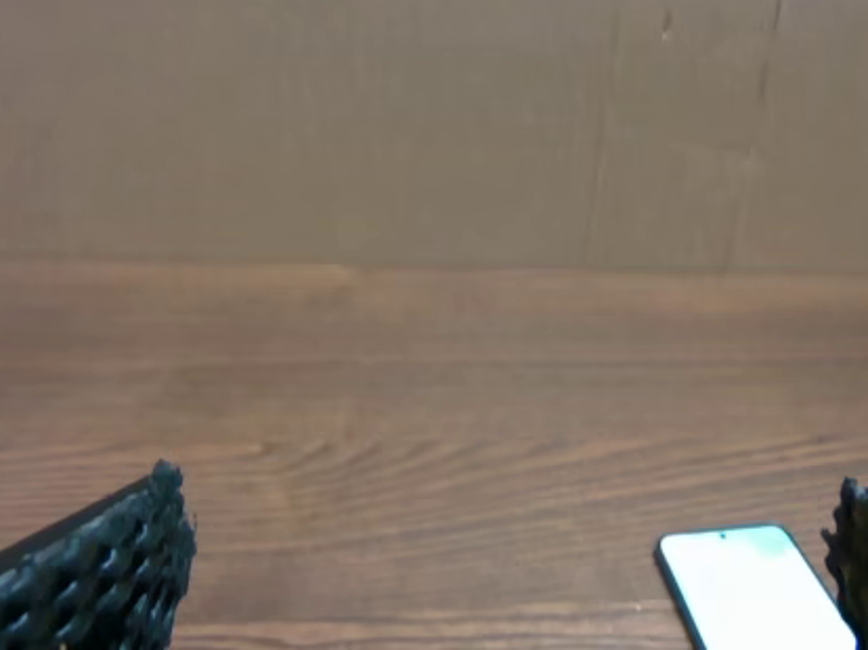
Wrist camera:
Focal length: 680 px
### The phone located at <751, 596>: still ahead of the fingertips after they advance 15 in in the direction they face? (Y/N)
N

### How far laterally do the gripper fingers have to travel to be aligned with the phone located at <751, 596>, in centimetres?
11.4 cm right

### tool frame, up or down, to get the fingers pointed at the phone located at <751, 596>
down

